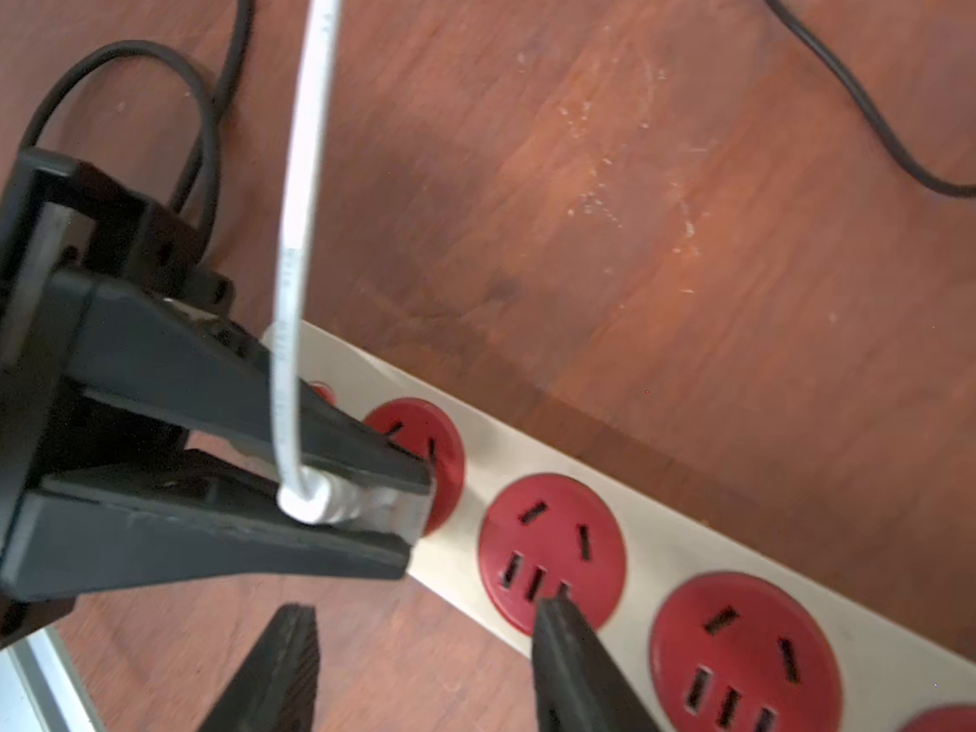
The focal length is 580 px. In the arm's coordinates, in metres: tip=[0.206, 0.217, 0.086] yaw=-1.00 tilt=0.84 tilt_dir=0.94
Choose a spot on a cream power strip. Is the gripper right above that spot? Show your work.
Cream power strip: pixel (838, 722)
Where the gripper would land: (509, 598)
Gap right in the image ≈ 0.064 m
Gap up in the image ≈ -0.017 m
Image right, in the arm's axes = (cos(yaw), sin(yaw)) = (cos(-1.00), sin(-1.00)) = (0.540, -0.841)
Image up, in the arm's axes = (-sin(yaw), cos(yaw)) = (0.841, 0.540)
Move = gap right · image right + gap up · image up = 0.064 · (0.540, -0.841) + (-0.017) · (0.841, 0.540) = (0.020, -0.063) m
New position = tip + move = (0.206, 0.217) + (0.020, -0.063) = (0.226, 0.154) m
Length of the move = √(0.020² + (-0.063)²) = 0.066 m
Lined up (within 0.02 m)? 0.066 ≥ 0.02, so no
